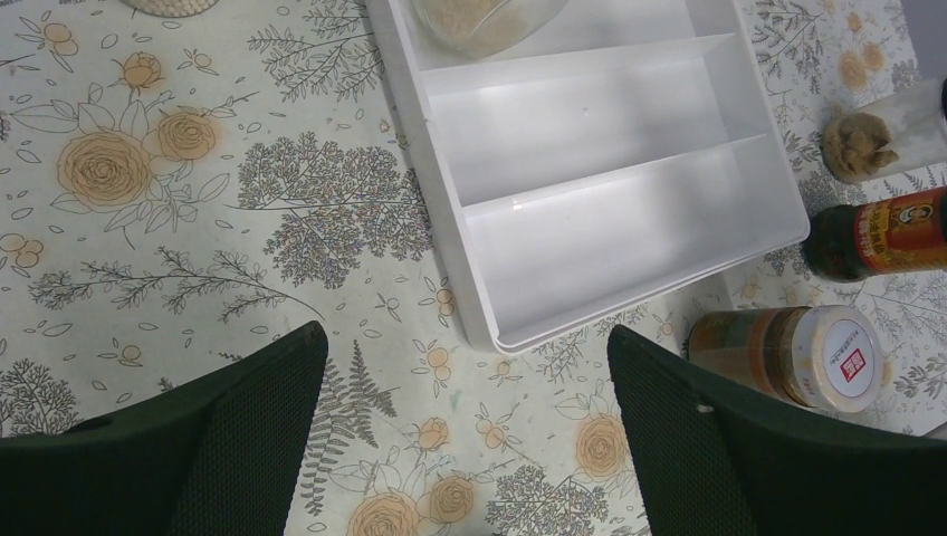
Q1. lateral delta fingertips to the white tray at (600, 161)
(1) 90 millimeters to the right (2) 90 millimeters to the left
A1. (1) 90 millimeters to the right

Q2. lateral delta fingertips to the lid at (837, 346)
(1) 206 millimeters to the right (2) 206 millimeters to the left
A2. (1) 206 millimeters to the right

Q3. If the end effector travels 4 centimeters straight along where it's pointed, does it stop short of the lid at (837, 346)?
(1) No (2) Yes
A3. (2) Yes

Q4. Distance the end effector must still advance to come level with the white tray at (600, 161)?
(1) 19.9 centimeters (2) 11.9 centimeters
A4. (1) 19.9 centimeters

